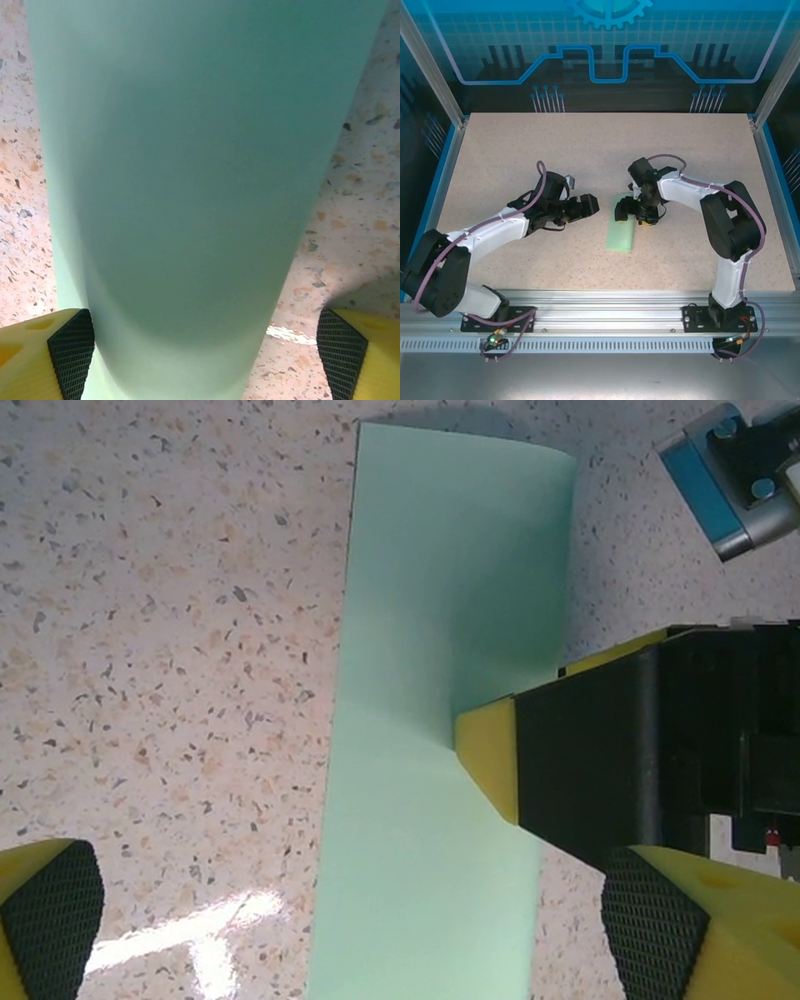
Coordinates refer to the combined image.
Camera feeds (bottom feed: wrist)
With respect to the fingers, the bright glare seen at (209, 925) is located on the left.
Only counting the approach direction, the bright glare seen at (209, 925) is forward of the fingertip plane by 0.05 m.
